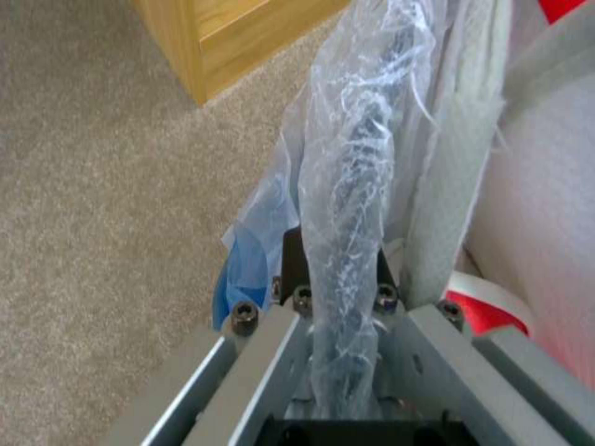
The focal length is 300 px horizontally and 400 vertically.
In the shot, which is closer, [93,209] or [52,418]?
[52,418]

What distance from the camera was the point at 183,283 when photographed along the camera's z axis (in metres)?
0.38

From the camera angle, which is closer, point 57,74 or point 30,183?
point 30,183

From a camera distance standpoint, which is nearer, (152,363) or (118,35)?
(152,363)

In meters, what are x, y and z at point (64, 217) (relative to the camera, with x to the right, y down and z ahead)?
(-0.299, -0.006, 0.388)

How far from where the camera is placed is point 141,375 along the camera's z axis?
0.35m

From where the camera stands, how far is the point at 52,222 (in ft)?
1.26

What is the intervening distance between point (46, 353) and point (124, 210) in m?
0.15

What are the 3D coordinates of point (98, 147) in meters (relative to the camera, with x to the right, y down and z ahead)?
(-0.278, -0.080, 0.424)

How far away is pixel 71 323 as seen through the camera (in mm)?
351

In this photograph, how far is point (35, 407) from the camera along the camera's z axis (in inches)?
12.69

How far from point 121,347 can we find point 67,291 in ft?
0.28

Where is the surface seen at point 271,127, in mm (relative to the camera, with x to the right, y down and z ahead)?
(-39, -112, 472)

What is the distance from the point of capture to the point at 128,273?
1.240 feet

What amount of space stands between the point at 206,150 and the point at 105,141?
141 mm

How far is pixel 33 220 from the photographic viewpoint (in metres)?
0.38

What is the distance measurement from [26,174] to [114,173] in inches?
4.25

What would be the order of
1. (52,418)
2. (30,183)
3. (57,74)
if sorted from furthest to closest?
(57,74), (30,183), (52,418)

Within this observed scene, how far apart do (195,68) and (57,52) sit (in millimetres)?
233

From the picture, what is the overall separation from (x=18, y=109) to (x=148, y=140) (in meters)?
0.18

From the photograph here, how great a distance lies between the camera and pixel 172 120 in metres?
0.45

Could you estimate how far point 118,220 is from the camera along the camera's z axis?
397mm

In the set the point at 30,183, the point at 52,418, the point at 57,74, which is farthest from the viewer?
the point at 57,74
